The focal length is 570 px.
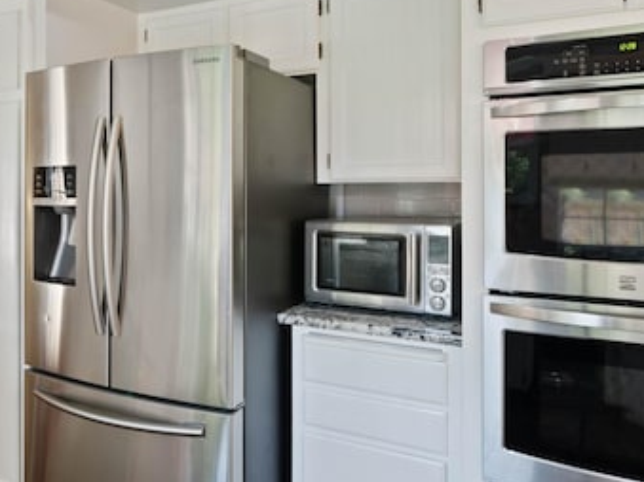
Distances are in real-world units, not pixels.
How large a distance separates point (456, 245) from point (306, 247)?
550 millimetres

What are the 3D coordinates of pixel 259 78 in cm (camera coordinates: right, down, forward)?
(-23, -57, 195)

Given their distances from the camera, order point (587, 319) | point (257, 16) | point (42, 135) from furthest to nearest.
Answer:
point (257, 16) → point (42, 135) → point (587, 319)

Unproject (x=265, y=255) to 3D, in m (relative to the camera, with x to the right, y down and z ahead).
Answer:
(-0.21, 0.05, 2.03)

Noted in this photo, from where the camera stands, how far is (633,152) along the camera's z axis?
1658 mm

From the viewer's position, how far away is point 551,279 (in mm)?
1765

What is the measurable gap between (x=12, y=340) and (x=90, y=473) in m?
0.75

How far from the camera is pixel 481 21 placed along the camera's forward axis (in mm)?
1819

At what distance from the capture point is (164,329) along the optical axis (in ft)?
6.26

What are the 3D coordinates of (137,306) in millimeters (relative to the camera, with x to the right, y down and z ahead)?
(-643, 224, 1930)

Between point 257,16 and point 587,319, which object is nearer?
point 587,319

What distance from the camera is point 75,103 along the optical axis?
1.99 metres

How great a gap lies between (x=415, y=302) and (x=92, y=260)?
1.15 meters

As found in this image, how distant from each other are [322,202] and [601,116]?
120 centimetres

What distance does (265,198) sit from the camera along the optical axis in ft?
6.64

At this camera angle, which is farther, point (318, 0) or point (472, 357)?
point (318, 0)

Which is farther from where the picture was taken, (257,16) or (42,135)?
(257,16)

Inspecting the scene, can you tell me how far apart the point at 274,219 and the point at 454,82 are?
34.3 inches

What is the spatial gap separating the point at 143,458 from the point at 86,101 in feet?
4.17

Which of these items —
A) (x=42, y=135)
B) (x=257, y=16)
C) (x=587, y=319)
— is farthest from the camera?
(x=257, y=16)

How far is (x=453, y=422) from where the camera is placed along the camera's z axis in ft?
6.39

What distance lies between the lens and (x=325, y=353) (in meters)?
2.10

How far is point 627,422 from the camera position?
1737 mm
